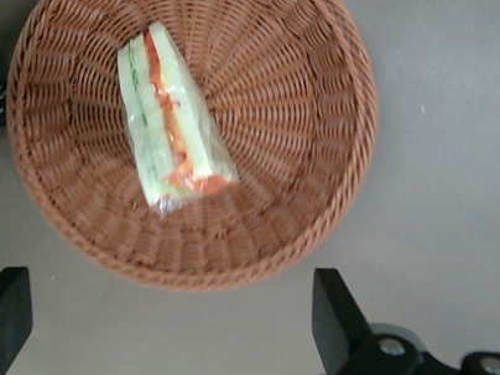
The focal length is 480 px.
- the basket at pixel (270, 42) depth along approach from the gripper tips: 9.9 inches.
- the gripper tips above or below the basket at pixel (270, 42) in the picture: Below.
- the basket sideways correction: 2.5 inches right.
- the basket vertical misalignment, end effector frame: 3.0 inches up.
